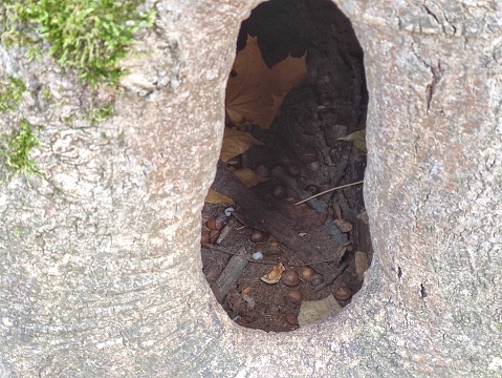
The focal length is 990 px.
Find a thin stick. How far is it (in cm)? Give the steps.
Position in the image: (265, 261)
Opposite edges: (202, 247), (334, 260)
Span in the image = sqrt((334 - 202)^2 + (260 - 247)^2) = 133 px
Real span ≈ 11.4 cm
Depth = focal length * real span / span in the image = 990 * 11.4 / 133 = 84.9 cm
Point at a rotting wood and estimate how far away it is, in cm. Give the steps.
Position in the image: (270, 221)
Opposite edges: (216, 176), (334, 273)
Span in the image = sqrt((334 - 216)^2 + (273 - 176)^2) = 153 px
Real span ≈ 13.1 cm
Depth = focal length * real span / span in the image = 990 * 13.1 / 153 = 84.8 cm
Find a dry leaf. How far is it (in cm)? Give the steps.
Position in the image: (260, 85)
Opposite edges: (233, 121), (288, 57)
Span in the image = sqrt((288 - 233)^2 + (121 - 57)^2) = 84 px
Real span ≈ 7.2 cm
Depth = focal length * real span / span in the image = 990 * 7.2 / 84 = 84.9 cm
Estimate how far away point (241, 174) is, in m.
0.862
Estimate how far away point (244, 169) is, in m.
0.868
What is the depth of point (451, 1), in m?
0.535
